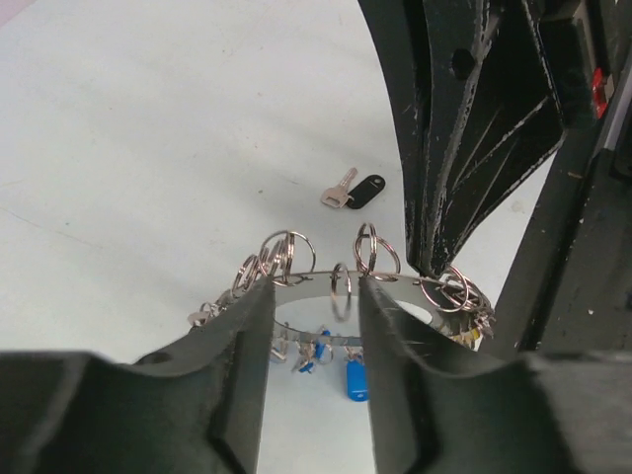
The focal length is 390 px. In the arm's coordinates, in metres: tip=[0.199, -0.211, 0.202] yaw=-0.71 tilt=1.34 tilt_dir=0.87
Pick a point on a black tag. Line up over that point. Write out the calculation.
Black tag: pixel (373, 183)
Spot straight below the gripper: (327, 363)
Gap right in the image ≈ 0.049 m
Gap up in the image ≈ 0.176 m
Image right, in the arm's axes = (cos(yaw), sin(yaw)) = (cos(-0.71), sin(-0.71)) = (0.758, -0.652)
Image up, in the arm's axes = (-sin(yaw), cos(yaw)) = (0.652, 0.758)
Move = gap right · image right + gap up · image up = 0.049 · (0.758, -0.652) + 0.176 · (0.652, 0.758) = (0.152, 0.101) m
Goal = tip + move = (0.199, -0.211) + (0.152, 0.101) = (0.351, -0.110) m
Distance to move = √(0.152² + 0.101²) = 0.182 m
Lined up to begin with (within 0.02 m)? 0.182 ≥ 0.02, so no
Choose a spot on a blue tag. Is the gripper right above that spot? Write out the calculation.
Blue tag: pixel (356, 374)
Spot straight below the gripper: (327, 363)
Gap right in the image ≈ 0.023 m
Gap up in the image ≈ -0.009 m
Image right, in the arm's axes = (cos(yaw), sin(yaw)) = (cos(-0.71), sin(-0.71)) = (0.758, -0.652)
Image up, in the arm's axes = (-sin(yaw), cos(yaw)) = (0.652, 0.758)
Move = gap right · image right + gap up · image up = 0.023 · (0.758, -0.652) + (-0.009) · (0.652, 0.758) = (0.012, -0.022) m
Goal = tip + move = (0.199, -0.211) + (0.012, -0.022) = (0.211, -0.233) m
Distance to move = √(0.012² + (-0.022)²) = 0.025 m
Lined up (within 0.02 m)? 0.025 ≥ 0.02, so no
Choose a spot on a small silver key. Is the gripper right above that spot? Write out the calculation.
Small silver key: pixel (334, 197)
Spot straight below the gripper: (327, 363)
Gap right in the image ≈ 0.009 m
Gap up in the image ≈ 0.161 m
Image right, in the arm's axes = (cos(yaw), sin(yaw)) = (cos(-0.71), sin(-0.71)) = (0.758, -0.652)
Image up, in the arm's axes = (-sin(yaw), cos(yaw)) = (0.652, 0.758)
Move = gap right · image right + gap up · image up = 0.009 · (0.758, -0.652) + 0.161 · (0.652, 0.758) = (0.112, 0.116) m
Goal = tip + move = (0.199, -0.211) + (0.112, 0.116) = (0.311, -0.095) m
Distance to move = √(0.112² + 0.116²) = 0.161 m
Lined up (within 0.02 m)? 0.161 ≥ 0.02, so no
